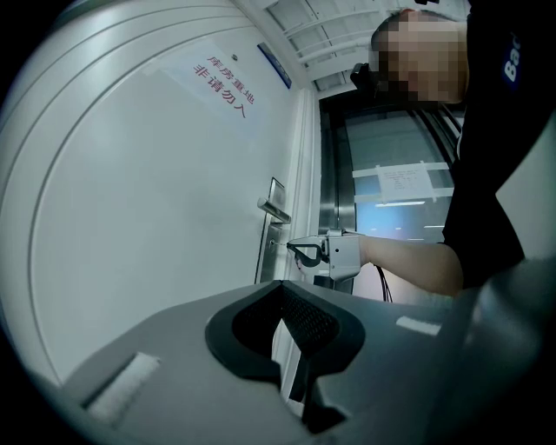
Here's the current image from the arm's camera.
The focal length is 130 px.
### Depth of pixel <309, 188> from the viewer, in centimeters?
about 53.2 cm

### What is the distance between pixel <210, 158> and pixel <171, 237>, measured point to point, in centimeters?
about 16.7 cm

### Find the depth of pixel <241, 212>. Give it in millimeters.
about 298 mm

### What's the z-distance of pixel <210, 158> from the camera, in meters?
about 0.232 m

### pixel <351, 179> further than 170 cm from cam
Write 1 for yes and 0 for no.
0

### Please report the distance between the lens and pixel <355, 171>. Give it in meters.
about 0.799 m

